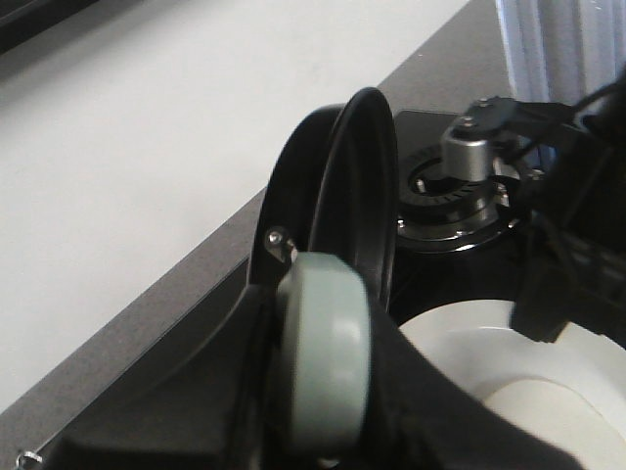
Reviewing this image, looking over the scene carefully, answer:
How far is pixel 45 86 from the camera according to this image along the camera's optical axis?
1.579 feet

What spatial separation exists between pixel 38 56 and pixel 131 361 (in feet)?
1.07

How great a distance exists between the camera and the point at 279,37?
648mm

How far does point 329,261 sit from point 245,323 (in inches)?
0.96

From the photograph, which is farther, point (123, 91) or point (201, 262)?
point (201, 262)

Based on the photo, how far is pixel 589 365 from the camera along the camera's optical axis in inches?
12.44

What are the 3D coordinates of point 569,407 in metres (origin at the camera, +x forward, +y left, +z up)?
(0.308, -0.163, -0.124)

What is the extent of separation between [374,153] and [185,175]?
15.36 inches

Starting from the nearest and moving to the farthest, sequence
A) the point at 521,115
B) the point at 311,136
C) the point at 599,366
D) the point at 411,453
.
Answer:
the point at 411,453
the point at 311,136
the point at 521,115
the point at 599,366

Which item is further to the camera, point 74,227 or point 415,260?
point 74,227

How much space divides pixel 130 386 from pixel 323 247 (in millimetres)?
342

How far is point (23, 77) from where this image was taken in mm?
467

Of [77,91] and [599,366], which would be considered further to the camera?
[77,91]

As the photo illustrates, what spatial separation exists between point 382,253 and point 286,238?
14.3 cm

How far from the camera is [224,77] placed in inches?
23.93

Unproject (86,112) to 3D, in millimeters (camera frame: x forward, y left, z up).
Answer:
(511, 240, 107)

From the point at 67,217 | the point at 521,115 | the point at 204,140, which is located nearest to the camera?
the point at 521,115

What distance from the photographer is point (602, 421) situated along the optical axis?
298 mm

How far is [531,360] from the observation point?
329mm

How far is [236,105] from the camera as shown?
62.8cm

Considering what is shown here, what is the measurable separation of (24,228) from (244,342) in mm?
498

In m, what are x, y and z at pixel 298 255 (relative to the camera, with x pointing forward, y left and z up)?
(0.117, 0.004, -0.010)

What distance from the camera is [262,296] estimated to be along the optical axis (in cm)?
11.0
